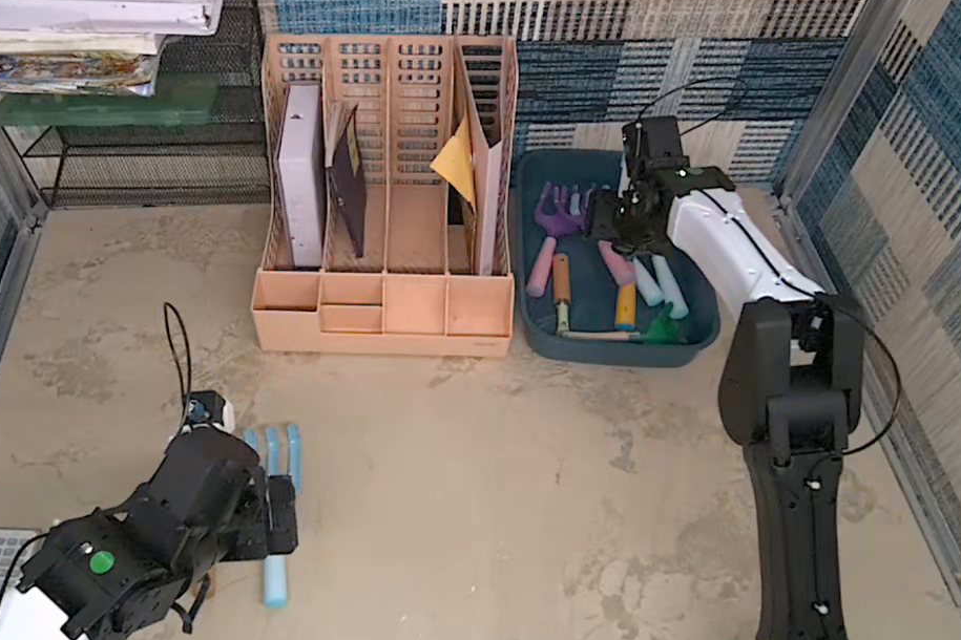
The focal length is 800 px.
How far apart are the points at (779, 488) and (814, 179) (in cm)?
72.5
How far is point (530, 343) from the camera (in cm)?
104.4
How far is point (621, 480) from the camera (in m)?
0.950
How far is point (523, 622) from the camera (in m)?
0.837
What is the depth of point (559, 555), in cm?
88.7
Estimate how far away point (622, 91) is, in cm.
115.1
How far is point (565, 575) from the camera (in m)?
0.871
